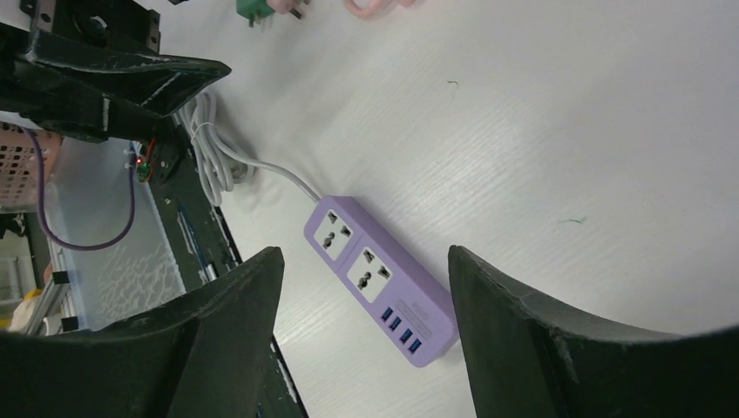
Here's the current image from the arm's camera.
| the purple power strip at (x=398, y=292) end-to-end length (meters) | 0.158 |
